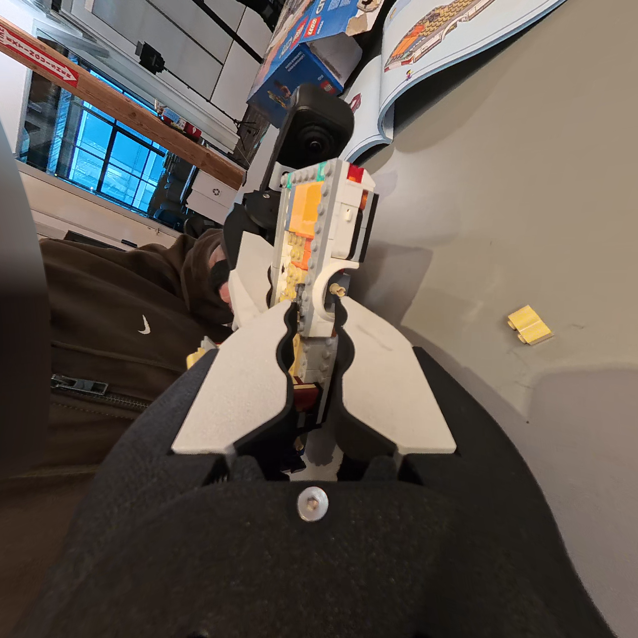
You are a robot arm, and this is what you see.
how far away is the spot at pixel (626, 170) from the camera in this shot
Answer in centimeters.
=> 11.9
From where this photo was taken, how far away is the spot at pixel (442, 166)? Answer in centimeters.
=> 20.0
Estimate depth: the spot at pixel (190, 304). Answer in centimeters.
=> 36.9
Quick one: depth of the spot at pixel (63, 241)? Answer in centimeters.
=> 32.5
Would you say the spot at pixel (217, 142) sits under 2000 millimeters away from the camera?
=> No.
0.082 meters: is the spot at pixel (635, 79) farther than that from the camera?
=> Yes.
